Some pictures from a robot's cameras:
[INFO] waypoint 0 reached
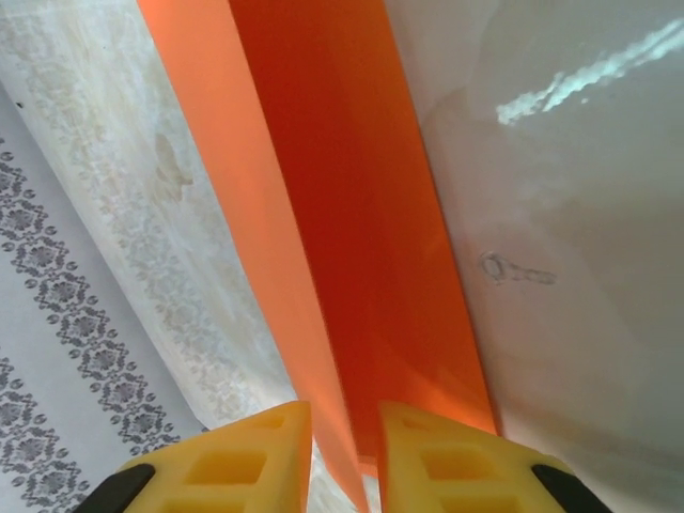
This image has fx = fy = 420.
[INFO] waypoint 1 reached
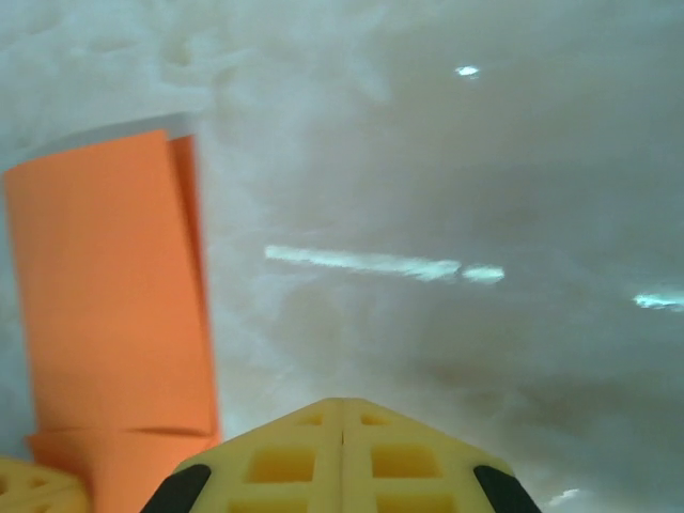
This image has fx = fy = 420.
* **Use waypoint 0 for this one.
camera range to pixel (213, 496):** 5.8 cm.
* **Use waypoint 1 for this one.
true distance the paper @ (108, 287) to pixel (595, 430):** 15.6 cm.
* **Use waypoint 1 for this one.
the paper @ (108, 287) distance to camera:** 15.2 cm.
